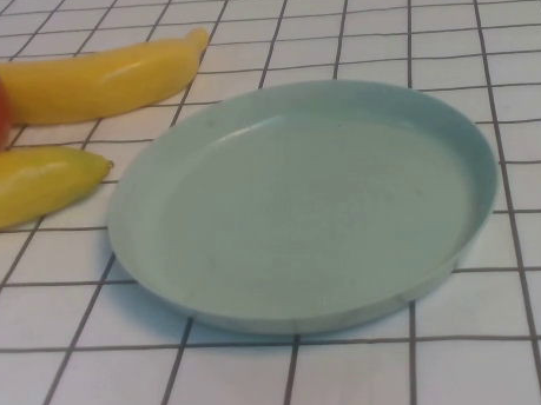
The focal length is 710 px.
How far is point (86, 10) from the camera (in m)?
0.608
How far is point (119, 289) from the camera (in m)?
0.339
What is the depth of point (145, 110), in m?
0.467
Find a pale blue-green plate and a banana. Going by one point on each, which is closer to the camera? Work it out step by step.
Pale blue-green plate: pixel (299, 207), depth ≈ 36.9 cm
Banana: pixel (111, 83), depth ≈ 44.5 cm
Depths: 36.9 < 44.5
Answer: pale blue-green plate
